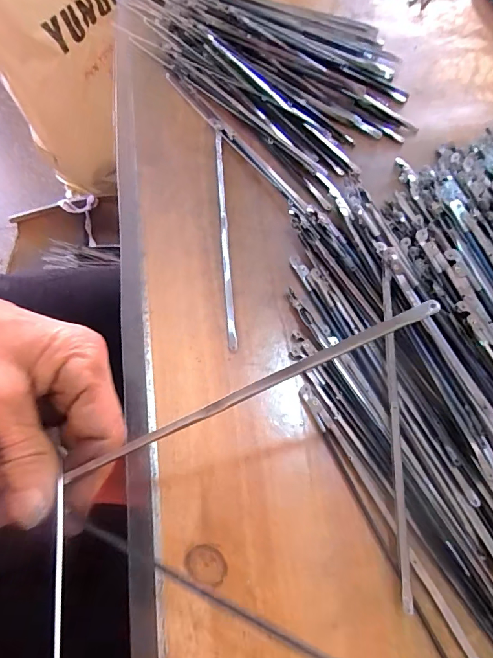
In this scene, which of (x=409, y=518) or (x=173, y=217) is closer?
(x=409, y=518)

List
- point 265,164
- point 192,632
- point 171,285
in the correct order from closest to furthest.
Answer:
point 192,632, point 171,285, point 265,164

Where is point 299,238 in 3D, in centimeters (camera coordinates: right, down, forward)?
(3.5, -6.0, 26.6)

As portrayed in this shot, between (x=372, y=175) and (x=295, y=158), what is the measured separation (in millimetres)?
59

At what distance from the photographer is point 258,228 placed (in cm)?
27.9

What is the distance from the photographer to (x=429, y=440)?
0.213m

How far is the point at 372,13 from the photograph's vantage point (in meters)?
0.382

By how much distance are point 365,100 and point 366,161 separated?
5.7 centimetres

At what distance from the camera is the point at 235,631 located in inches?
7.34

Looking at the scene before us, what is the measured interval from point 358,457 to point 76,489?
5.48 inches

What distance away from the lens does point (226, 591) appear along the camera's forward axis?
19.5 cm

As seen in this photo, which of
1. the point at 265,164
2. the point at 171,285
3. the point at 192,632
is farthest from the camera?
the point at 265,164

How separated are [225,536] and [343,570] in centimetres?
6.0

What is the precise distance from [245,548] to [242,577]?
12 millimetres

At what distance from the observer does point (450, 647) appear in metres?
0.184

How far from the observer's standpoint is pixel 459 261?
0.745 feet

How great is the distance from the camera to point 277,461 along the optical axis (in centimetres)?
21.9

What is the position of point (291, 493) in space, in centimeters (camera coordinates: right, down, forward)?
(2.4, 8.6, 21.4)

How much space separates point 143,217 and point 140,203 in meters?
0.012

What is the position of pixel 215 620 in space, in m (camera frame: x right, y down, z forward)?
(-0.015, 0.135, 0.188)

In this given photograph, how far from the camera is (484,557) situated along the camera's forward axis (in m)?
0.198

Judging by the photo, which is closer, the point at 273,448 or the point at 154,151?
the point at 273,448

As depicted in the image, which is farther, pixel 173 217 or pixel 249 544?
pixel 173 217
